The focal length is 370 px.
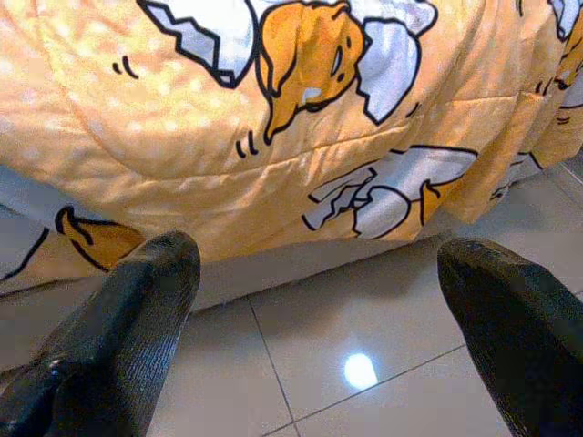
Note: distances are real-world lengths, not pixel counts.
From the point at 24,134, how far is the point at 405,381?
2.498 ft

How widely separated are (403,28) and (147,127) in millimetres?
314

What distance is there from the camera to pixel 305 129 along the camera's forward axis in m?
0.404

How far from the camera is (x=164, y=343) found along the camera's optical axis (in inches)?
3.06

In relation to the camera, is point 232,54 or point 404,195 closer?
point 232,54

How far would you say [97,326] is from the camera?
0.061 meters

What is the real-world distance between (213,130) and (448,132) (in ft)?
1.129

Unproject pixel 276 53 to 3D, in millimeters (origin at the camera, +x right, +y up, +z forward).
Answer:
(-16, 160, 359)

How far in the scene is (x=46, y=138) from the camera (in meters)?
0.281

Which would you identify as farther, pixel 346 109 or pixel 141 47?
pixel 346 109

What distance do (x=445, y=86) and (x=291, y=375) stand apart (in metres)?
0.590

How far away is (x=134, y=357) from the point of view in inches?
2.54

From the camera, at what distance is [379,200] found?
56.1 centimetres

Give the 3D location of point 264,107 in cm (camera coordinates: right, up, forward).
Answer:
(-2.8, 10.8, 36.8)

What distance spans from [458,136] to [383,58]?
6.81 inches

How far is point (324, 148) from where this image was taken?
0.431m

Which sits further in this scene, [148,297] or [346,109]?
[346,109]

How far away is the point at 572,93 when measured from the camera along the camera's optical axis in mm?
655

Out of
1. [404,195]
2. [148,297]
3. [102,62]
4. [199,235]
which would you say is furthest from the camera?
[404,195]

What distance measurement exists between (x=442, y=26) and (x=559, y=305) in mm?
466

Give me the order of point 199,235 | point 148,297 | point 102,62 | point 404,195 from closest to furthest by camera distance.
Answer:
point 148,297 < point 102,62 < point 199,235 < point 404,195

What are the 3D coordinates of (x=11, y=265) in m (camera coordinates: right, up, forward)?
(-0.334, -0.059, 0.432)

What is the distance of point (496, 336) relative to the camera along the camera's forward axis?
0.257 ft
